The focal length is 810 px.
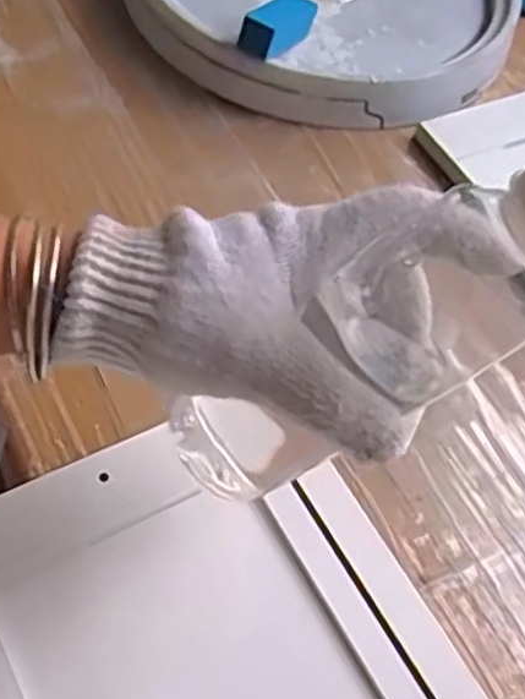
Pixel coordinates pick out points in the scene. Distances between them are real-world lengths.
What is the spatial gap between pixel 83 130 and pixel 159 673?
0.34 metres

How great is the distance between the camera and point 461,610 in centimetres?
40.4

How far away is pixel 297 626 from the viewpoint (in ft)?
1.28

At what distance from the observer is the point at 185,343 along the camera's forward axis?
25.2cm

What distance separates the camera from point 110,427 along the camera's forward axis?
1.355ft

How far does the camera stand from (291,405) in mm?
251

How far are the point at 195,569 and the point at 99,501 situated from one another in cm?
5.7

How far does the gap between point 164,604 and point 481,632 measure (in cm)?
15.1

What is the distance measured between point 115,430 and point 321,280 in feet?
0.61

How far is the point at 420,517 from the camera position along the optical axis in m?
0.42

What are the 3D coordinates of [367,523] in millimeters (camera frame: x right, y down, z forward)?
(51, 87, 414)

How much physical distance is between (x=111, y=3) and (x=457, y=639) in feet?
1.61

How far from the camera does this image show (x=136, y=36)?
58.9 cm

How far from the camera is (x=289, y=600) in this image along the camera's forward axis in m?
0.39

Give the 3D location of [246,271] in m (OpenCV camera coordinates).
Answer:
(-0.006, -0.025, 0.261)

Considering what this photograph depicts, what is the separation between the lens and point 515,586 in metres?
0.41

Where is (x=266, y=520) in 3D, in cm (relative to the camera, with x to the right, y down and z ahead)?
(0.0, 8.3, 39.7)

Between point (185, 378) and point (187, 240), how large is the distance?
4.5 cm
